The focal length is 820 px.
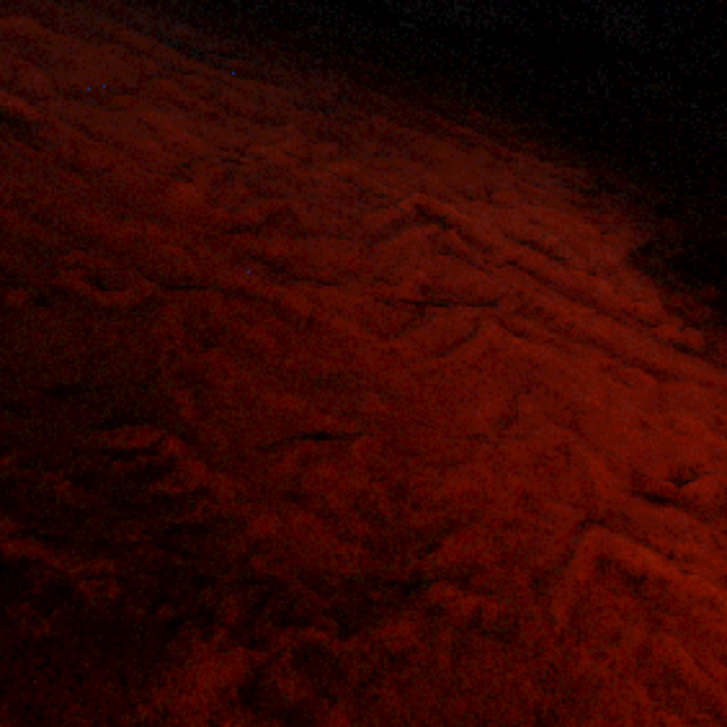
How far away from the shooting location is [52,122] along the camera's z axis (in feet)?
7.30

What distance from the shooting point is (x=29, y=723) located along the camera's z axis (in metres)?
1.06

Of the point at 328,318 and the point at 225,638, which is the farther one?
the point at 328,318

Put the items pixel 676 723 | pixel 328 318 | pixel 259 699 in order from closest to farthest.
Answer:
pixel 259 699, pixel 676 723, pixel 328 318

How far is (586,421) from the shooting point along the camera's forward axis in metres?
2.09

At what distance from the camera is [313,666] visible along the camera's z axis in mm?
1276

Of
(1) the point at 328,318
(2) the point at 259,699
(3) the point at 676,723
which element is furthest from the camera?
(1) the point at 328,318

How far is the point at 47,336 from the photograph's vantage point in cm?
159

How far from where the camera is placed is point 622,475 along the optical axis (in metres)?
1.97

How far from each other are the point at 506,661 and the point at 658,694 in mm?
274

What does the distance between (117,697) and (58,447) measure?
1.46 ft

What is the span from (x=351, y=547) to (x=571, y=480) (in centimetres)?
61

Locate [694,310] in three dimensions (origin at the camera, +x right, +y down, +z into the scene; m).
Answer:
(1.12, -0.20, 2.89)

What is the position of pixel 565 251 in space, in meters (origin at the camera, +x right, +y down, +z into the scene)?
(0.68, -0.40, 2.83)

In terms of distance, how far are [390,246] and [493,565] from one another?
1.09 meters

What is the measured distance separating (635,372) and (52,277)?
155 cm

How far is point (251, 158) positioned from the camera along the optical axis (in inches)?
101

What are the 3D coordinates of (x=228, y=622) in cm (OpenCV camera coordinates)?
(-20, 37, 125)

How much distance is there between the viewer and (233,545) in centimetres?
138

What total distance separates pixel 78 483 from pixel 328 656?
482 mm

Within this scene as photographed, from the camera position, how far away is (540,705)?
140 cm

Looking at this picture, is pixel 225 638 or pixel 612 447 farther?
pixel 612 447
